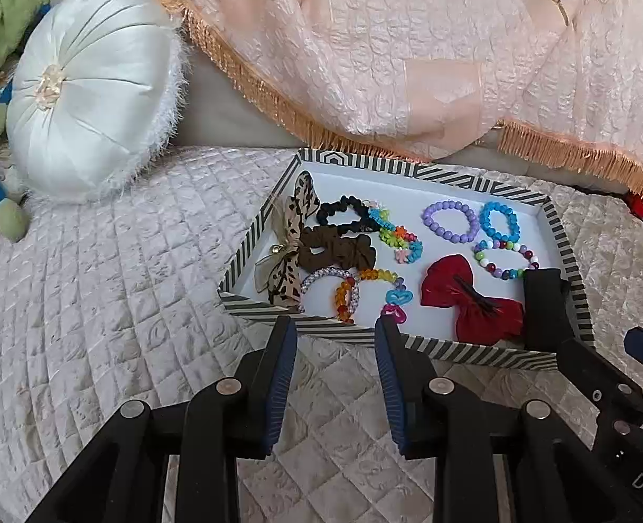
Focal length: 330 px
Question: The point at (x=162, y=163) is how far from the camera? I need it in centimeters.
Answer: ~46.5cm

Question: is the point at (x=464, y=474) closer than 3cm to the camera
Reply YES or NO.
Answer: NO

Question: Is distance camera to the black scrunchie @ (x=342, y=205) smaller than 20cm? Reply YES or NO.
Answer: NO

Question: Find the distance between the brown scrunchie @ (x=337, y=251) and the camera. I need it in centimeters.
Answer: ~30.0cm

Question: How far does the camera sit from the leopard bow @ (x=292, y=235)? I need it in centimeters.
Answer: ~31.2cm

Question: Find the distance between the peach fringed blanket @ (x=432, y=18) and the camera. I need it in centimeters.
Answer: ~32.2cm

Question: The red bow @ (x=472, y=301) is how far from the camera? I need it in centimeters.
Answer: ~26.3cm

